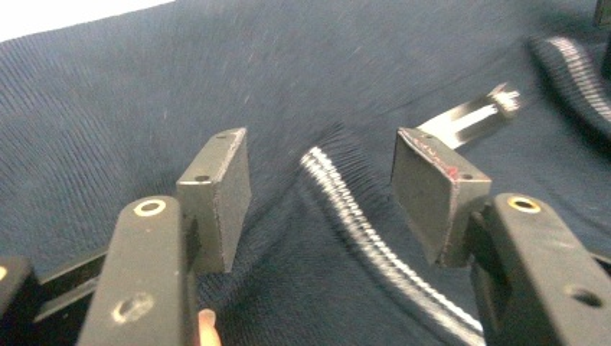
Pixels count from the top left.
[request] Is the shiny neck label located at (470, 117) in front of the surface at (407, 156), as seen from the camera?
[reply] No.
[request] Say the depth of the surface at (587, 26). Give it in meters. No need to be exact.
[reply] 0.20 meters.
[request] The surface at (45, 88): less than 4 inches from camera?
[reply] No.
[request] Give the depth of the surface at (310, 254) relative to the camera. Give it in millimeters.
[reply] 115 millimeters.
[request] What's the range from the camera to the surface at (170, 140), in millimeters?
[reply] 122 millimeters.
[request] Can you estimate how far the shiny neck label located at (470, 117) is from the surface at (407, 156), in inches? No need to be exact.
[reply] 3 inches.
